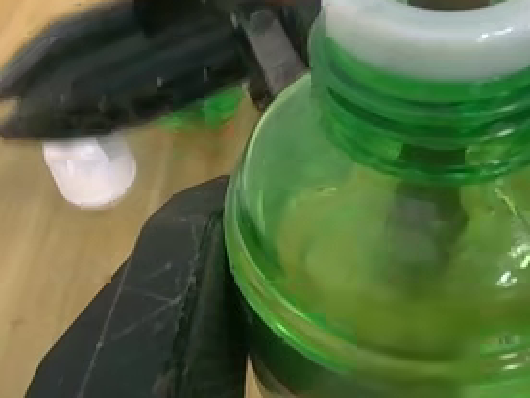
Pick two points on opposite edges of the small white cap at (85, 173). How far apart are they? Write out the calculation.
Real size ≈ 2.6 cm
Edges: (55, 177), (135, 168)
Apparent size = √((135 - 55)² + (177 - 168)²) = 81 px
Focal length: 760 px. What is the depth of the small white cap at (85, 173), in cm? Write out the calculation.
Distance from the camera = focal length · real size / apparent size = 760 · 2.6 / 81 = 24.4 cm
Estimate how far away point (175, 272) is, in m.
0.069
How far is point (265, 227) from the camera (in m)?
0.072
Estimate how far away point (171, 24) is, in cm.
21.6
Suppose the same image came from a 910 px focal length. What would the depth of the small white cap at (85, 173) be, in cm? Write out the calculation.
Distance from the camera = focal length · real size / apparent size = 910 · 2.6 / 81 = 29.2 cm
